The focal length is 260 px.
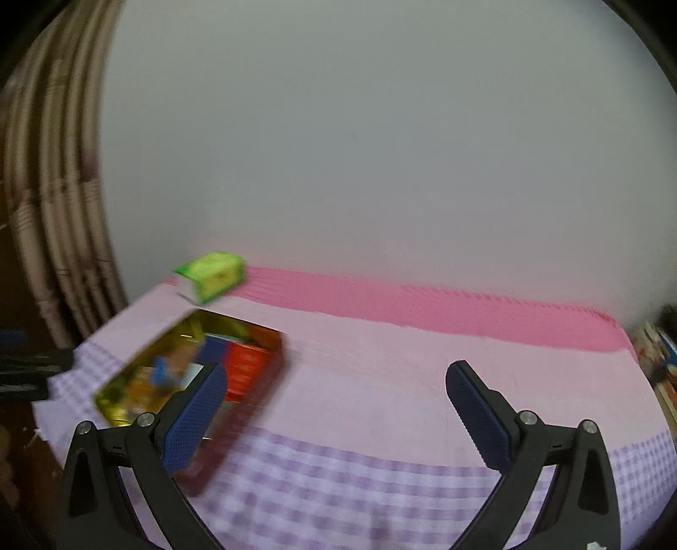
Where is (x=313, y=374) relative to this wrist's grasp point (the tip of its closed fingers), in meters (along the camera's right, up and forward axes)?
(-0.034, -0.080, 0.208)

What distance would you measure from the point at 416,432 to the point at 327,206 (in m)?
0.450

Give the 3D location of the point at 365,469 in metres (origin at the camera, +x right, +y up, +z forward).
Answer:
(0.028, -0.183, 0.216)

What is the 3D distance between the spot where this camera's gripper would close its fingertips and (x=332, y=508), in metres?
0.173

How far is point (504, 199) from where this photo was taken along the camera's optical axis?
43.5cm

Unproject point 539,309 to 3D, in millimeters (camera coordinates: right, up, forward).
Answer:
(473, -52, 477)

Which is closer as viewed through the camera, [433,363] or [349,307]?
[433,363]

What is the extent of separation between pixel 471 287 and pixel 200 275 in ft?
1.889

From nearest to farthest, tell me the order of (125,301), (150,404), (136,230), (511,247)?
(150,404)
(511,247)
(136,230)
(125,301)

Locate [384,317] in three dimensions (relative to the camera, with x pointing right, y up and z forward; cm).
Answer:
(8.4, -5.4, 46.3)

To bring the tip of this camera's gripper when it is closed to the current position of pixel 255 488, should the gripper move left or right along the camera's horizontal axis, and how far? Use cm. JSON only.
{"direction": "left", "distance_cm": 8.0}

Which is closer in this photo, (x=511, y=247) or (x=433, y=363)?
(x=433, y=363)

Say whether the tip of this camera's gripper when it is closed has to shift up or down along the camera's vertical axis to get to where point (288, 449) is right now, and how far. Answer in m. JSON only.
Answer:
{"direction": "down", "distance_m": 0.133}

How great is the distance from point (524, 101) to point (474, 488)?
648mm

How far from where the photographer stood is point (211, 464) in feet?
0.596

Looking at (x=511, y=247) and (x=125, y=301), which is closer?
(x=511, y=247)

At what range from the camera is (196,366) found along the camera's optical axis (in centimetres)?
29.8

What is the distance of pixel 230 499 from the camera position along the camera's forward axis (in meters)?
0.171

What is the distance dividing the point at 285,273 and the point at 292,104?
386 millimetres

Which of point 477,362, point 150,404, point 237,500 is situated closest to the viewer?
point 237,500

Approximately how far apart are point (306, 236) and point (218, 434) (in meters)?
0.456

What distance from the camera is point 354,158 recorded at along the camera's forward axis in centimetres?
47.4

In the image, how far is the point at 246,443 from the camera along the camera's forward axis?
9.18 inches

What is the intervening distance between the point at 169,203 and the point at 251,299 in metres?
0.426

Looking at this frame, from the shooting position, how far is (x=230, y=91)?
44.0cm

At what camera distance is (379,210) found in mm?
514

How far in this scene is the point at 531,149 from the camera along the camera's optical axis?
0.368m
